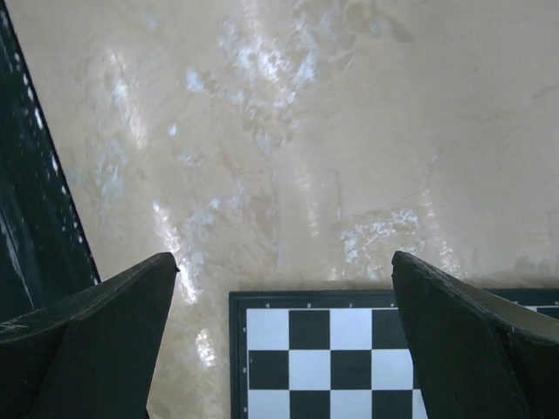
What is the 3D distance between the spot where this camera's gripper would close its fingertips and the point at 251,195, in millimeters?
203

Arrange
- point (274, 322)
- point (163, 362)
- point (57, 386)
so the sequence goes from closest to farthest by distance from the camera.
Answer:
point (57, 386) < point (274, 322) < point (163, 362)

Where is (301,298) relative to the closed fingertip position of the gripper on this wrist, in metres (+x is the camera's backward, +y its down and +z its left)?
(-0.177, 0.048, -0.019)

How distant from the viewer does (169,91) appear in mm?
345

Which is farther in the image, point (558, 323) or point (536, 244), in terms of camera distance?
point (536, 244)

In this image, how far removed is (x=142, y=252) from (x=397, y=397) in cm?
26.0

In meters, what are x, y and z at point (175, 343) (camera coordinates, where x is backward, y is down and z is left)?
(-0.349, 0.124, 0.095)

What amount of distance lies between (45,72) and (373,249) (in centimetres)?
33.9

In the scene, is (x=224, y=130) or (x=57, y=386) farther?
(x=224, y=130)

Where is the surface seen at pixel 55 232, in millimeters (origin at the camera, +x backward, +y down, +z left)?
(-347, 21, 204)

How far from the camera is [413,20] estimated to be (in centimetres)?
33.8

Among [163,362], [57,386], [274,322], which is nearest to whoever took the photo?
[57,386]

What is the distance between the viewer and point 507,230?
1.111ft

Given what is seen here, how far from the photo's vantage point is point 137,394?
0.11m

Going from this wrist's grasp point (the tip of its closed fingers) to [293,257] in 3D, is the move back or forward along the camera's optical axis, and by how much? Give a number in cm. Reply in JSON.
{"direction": "forward", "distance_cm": 19.6}

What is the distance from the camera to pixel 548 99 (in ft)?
1.10

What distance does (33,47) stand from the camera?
348 millimetres

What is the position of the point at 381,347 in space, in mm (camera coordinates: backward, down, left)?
(-323, 119, -88)

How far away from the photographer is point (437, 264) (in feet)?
1.12

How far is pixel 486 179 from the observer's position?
338 mm

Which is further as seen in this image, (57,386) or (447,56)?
(447,56)

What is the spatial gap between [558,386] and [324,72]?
1.053ft

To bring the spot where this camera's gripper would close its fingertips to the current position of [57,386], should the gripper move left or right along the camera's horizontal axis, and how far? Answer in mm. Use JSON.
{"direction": "left", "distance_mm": 44}

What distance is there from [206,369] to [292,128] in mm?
234

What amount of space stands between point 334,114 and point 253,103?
73mm

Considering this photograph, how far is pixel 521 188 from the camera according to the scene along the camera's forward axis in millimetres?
338

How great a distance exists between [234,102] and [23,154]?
0.20m
